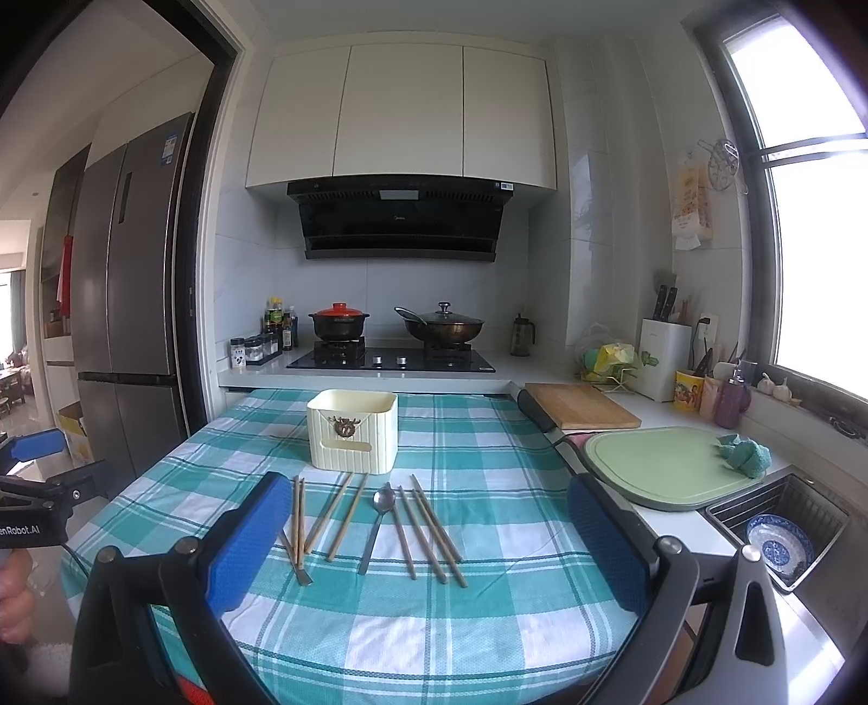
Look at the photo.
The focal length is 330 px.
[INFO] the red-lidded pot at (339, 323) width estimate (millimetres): 207
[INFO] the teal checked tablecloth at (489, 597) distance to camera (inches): 13
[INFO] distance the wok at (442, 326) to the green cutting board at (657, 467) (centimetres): 89
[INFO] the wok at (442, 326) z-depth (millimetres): 1209
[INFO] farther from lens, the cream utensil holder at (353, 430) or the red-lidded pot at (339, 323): red-lidded pot
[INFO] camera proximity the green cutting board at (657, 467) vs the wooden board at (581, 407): green cutting board
